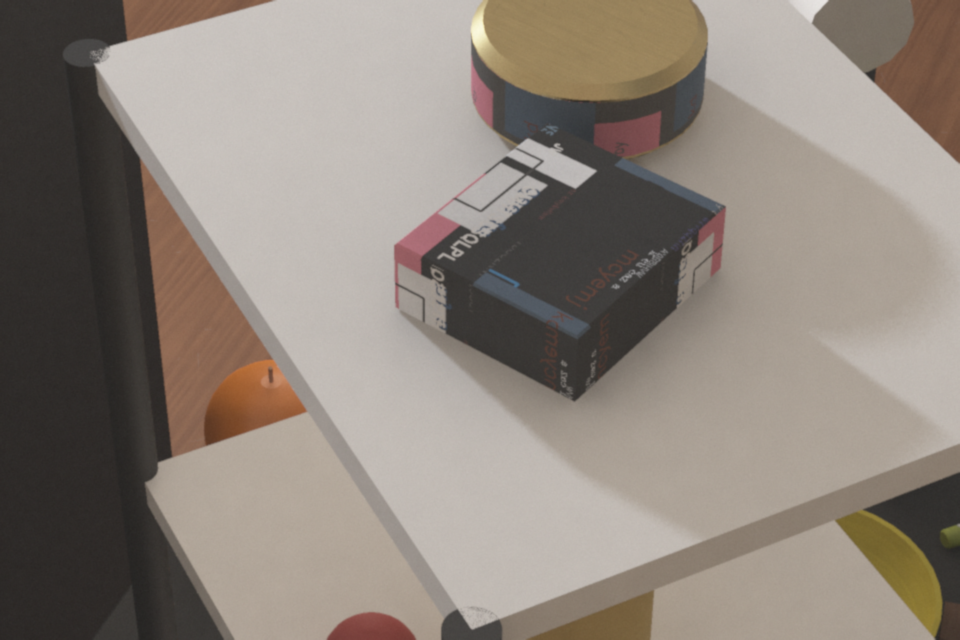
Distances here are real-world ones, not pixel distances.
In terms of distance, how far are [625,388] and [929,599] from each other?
0.549 m

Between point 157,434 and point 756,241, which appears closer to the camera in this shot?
point 756,241

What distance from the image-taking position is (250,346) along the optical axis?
8.052 ft

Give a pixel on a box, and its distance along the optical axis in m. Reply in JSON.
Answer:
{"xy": [559, 259], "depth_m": 0.806}

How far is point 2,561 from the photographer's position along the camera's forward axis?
1.826 metres

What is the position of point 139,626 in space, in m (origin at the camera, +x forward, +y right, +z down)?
(1.144, -0.156, 0.140)

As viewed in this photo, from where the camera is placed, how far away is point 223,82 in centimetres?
92.4

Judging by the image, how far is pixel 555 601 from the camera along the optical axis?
0.736 metres

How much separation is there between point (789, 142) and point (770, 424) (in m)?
0.147

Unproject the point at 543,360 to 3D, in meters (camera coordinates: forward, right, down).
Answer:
(0.795, 0.020, 0.013)

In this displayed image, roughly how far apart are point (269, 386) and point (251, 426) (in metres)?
0.025

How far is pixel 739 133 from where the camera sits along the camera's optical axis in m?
0.903

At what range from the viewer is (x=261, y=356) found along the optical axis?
2.443 metres

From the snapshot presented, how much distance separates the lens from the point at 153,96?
36.13 inches

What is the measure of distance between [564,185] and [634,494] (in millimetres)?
121

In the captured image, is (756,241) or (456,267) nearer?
(456,267)

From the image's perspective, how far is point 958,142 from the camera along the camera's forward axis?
2705 millimetres

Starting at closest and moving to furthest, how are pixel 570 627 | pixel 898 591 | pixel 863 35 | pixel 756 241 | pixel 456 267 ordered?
pixel 456 267 < pixel 756 241 < pixel 570 627 < pixel 898 591 < pixel 863 35
